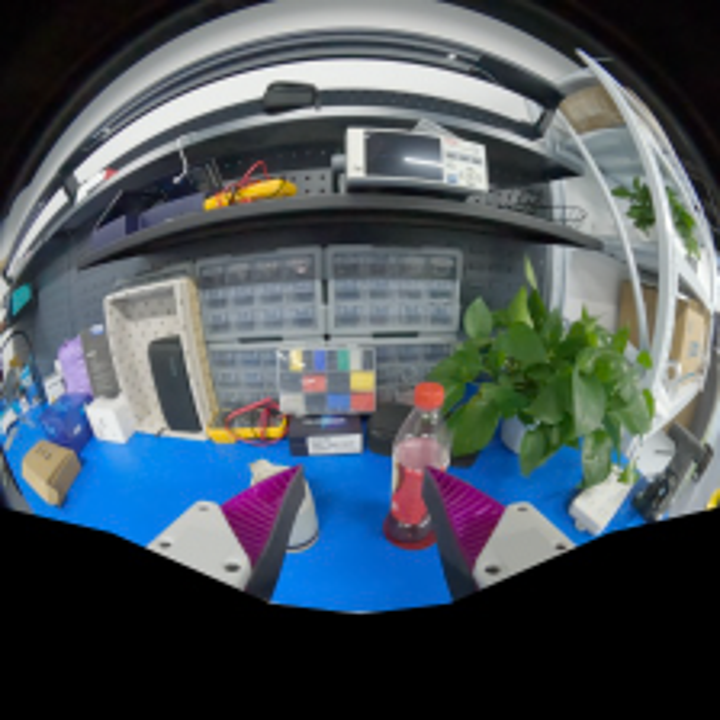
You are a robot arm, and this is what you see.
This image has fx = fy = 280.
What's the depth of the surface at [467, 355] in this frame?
Approx. 409 mm

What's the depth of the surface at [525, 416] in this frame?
Approx. 417 mm

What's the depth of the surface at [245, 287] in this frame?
Approx. 534 mm

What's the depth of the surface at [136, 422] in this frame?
Approx. 527 mm

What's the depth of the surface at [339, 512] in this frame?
Approx. 388 mm

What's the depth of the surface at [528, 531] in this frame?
Approx. 68 mm

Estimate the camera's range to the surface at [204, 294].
Approx. 529 mm

